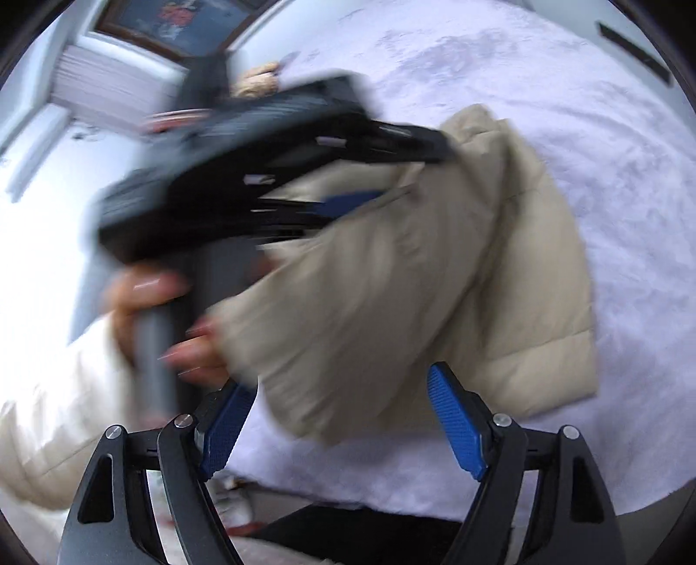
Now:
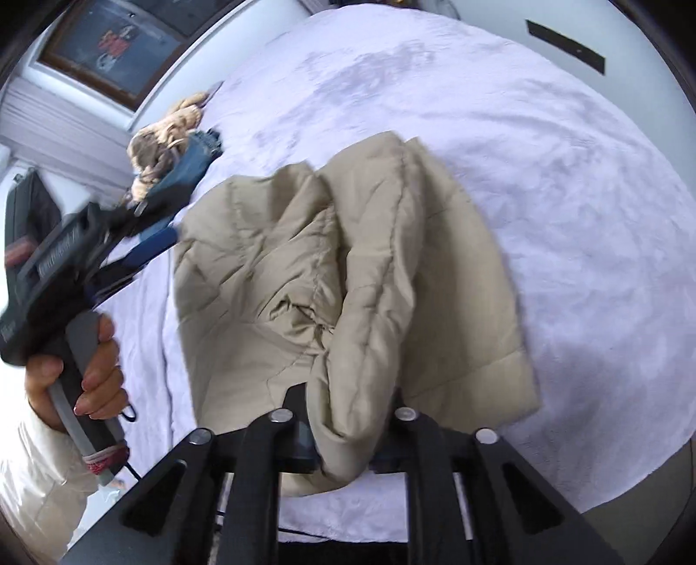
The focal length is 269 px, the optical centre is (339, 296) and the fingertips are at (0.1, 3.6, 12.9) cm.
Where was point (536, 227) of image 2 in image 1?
[610, 221]
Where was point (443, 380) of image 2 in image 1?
[518, 346]
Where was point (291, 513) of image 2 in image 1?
[335, 472]
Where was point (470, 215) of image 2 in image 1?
[554, 200]
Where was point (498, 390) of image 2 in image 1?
[564, 366]
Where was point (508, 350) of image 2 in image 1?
[579, 328]
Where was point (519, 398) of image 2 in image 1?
[581, 380]
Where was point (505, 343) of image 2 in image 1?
[576, 323]
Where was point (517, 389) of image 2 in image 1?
[581, 370]
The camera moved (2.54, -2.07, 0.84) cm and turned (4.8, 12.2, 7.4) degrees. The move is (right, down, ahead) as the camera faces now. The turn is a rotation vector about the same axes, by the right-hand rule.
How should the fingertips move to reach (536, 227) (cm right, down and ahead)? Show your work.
Match in image 1: (610, 221)
Lens distortion: too large to triangulate
Estimated depth ≈ 18.2 cm
Right of the camera ≈ 17.1 cm
Down from the camera ≈ -6.0 cm
Offset = (right, down, depth) - fingertips = (17.1, -6.0, 18.2) - (0.1, 3.6, 12.9) = (17.0, -9.6, 5.3) cm
Would the fingertips close on that exact spot? no
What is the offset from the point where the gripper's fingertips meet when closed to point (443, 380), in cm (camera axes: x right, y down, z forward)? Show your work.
Match in image 1: (518, 346)
Lens distortion: large, but it has little effect on this depth
Corrected for the turn = (518, 346) rotated by (-4.8, -12.2, -7.4) degrees = (452, 345)
Disparity in y = 345 - 380 = -35 px
Pixels from centre = 345 - 296 = 49 px
Depth = (focal length * move down - pixels from centre * move ahead) / disparity = (269 * (-2.07) - 49 * 0.84) / (-35) = (-556.83 - 41.16) / (-35) = -597.99 / (-35) = 17.1 cm
Right of the camera ≈ 7.2 cm
Down from the camera ≈ 5.8 cm
Offset = (right, down, depth) - fingertips = (7.2, 5.8, 17.1) - (0.1, 3.6, 12.9) = (7.1, 2.2, 4.2) cm
Would the fingertips close on that exact spot? no
